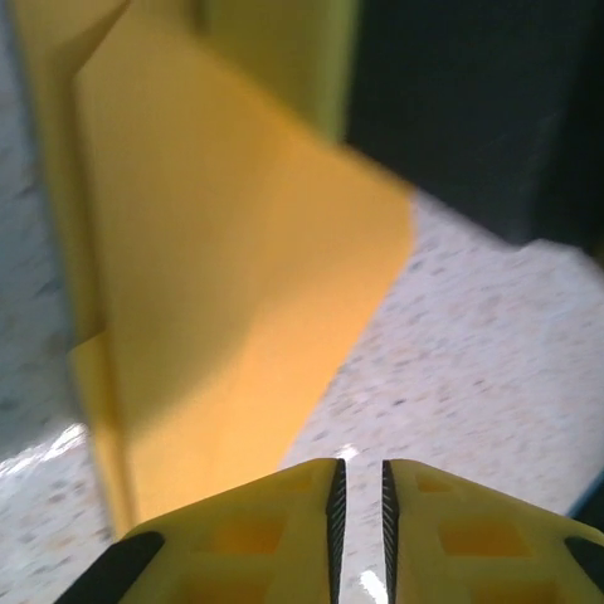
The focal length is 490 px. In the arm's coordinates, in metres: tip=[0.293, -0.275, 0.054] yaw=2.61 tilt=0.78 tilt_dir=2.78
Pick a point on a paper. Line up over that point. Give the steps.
Paper: at (208, 290)
Spot straight below the gripper: (240, 392)
Offset right in the picture: about -0.006 m
Offset up in the picture: about 0.029 m
Picture right, in the arm's axes = (cos(yaw), sin(yaw)) = (cos(2.61), sin(2.61)) = (-0.862, 0.507)
Picture up, in the arm's axes = (-sin(yaw), cos(yaw)) = (-0.507, -0.862)
Move = offset right * picture right + offset up * picture up = -0.006 * (-0.862, 0.507) + 0.029 * (-0.507, -0.862) = (-0.010, -0.028) m
New position = tip + move = (0.293, -0.275) + (-0.010, -0.028) = (0.283, -0.303) m
Length of the move = sqrt((-0.010)^2 + (-0.028)^2) = 0.030 m
Lined up before moving (within 0.02 m)? 0.030 >= 0.02, so no
